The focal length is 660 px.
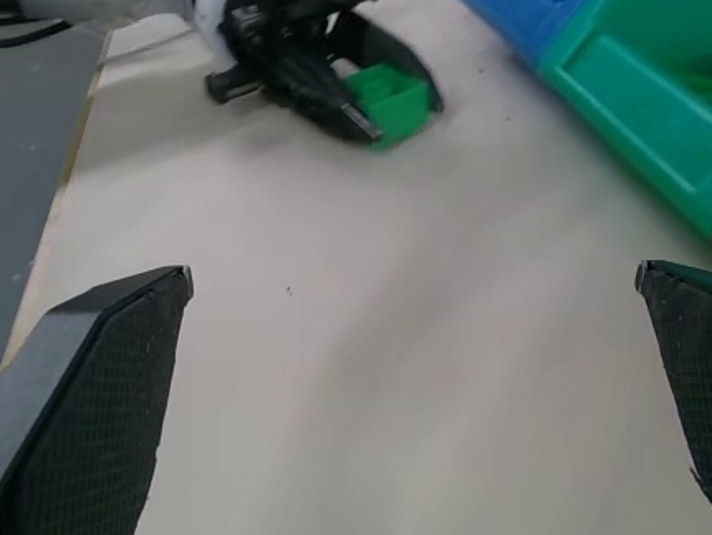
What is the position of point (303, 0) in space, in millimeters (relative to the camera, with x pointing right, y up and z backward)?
(-23, 119, -288)

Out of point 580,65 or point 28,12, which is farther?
point 28,12

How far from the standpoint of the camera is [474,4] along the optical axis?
33.6 centimetres

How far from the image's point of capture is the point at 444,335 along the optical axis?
20.1 centimetres

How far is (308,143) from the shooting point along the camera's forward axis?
0.301 metres

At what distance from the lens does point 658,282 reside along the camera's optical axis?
0.096m

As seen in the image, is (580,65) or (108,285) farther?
(580,65)

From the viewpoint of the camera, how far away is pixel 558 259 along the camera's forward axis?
0.720 ft

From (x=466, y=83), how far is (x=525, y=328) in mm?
173

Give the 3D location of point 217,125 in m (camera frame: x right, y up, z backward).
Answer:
(-0.068, 0.070, -0.321)

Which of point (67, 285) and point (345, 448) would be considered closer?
point (345, 448)

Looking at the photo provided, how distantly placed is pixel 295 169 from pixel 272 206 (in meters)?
0.027

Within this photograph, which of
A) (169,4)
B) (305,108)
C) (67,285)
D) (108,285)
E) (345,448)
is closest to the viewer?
(108,285)

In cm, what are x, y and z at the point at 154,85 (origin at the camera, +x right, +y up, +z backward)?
(-11.1, 10.1, -36.3)

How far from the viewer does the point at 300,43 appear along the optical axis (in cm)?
29.7

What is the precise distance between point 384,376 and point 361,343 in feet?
0.050

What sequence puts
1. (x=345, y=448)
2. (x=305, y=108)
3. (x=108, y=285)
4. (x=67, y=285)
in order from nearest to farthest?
(x=108, y=285)
(x=345, y=448)
(x=67, y=285)
(x=305, y=108)

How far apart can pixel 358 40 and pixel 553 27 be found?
0.319ft

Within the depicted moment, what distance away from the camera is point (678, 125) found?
208mm

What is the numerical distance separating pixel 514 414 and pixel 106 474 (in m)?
0.125

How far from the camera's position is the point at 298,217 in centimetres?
25.6

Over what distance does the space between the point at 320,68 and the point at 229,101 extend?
0.074 m

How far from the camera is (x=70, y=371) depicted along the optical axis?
6.8 cm
